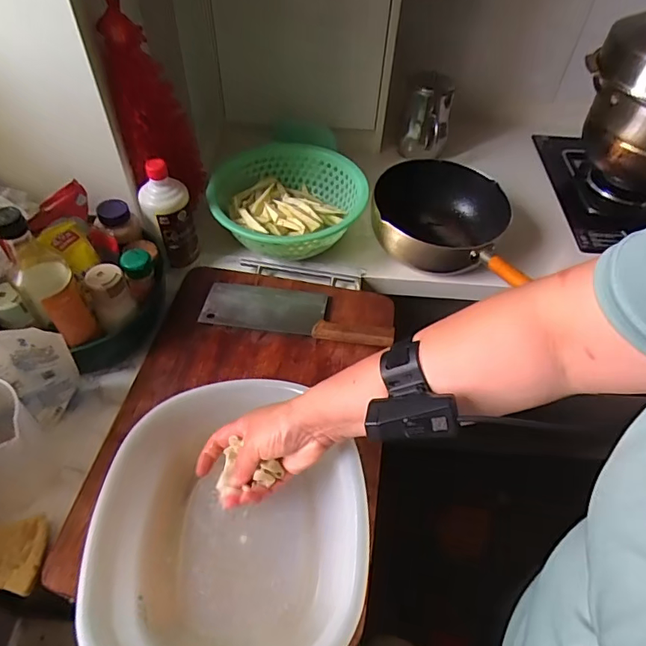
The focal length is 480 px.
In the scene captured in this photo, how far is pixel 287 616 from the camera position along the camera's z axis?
1.471 feet

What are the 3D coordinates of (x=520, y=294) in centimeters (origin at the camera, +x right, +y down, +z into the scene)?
(15.2, -2.1, 36.9)

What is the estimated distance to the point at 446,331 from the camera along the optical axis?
1.306 feet

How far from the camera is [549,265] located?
0.920m

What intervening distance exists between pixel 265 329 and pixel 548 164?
859mm

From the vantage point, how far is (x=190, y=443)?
1.818ft

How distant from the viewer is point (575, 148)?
44.41 inches

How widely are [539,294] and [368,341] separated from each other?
0.363 m

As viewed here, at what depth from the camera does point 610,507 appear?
0.224m

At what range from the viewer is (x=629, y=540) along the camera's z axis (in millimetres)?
205

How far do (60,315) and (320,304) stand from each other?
0.356m

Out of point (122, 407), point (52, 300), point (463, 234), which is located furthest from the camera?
point (463, 234)

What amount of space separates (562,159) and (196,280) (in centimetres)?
89.8

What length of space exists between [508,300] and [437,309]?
20.29 inches

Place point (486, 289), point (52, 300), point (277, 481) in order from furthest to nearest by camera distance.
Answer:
point (486, 289)
point (52, 300)
point (277, 481)

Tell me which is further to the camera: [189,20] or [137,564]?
[189,20]

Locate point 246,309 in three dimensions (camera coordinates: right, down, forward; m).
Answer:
(-0.118, -0.020, 0.742)

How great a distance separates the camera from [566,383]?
0.364 meters

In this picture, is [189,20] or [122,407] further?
[189,20]

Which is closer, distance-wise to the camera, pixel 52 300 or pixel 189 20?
pixel 52 300

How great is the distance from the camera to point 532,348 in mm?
351

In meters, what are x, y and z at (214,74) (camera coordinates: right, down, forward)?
(-0.218, -0.502, 0.971)

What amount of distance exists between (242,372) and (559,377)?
1.407 ft
